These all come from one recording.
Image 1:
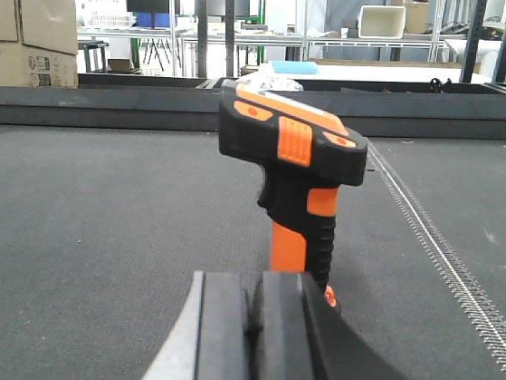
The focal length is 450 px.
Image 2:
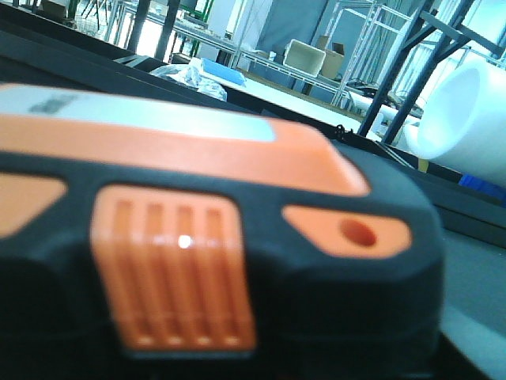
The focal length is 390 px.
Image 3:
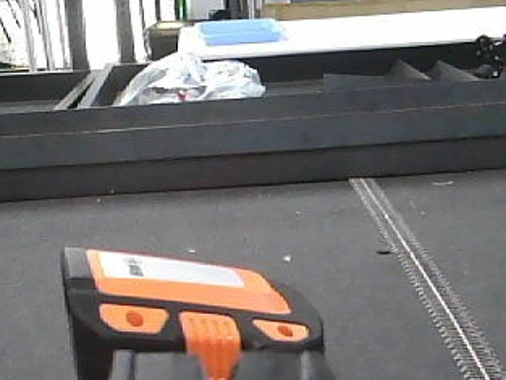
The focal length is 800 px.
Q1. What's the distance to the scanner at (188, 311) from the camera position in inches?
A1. Around 11.0 inches

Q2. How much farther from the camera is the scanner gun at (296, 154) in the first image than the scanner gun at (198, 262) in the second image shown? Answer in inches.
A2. 8.3 inches

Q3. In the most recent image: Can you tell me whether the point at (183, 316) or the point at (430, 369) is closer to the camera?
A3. The point at (183, 316)

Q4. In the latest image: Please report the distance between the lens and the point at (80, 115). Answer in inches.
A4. Around 43.1 inches

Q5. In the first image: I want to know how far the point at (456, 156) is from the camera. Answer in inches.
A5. Around 30.5 inches

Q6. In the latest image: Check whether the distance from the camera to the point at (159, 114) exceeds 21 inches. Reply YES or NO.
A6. YES

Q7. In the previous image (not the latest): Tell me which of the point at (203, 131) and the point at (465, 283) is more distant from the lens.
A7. The point at (465, 283)

